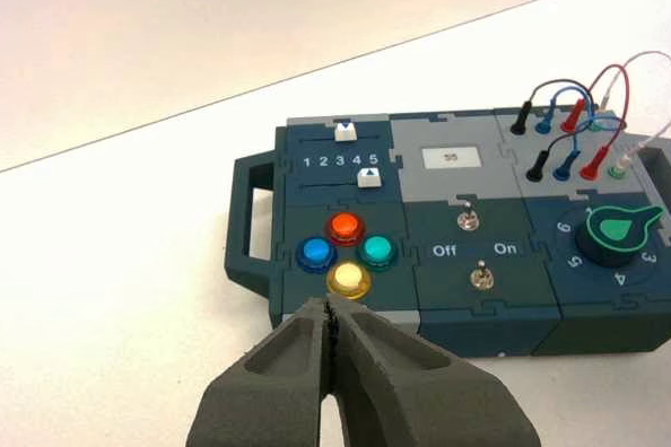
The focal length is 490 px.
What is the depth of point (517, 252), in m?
0.38
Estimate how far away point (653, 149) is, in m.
0.43
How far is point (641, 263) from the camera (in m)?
0.36
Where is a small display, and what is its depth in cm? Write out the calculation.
Pixel: (449, 157)
Edges: (424, 159), (479, 156)
Apparent span = sqrt((479 - 424)^2 + (159 - 156)^2) = 55 px
Physical span ≈ 4.9 cm
Depth = focal length * physical span / apparent span = 490 * 4.9 / 55 = 43.7 cm
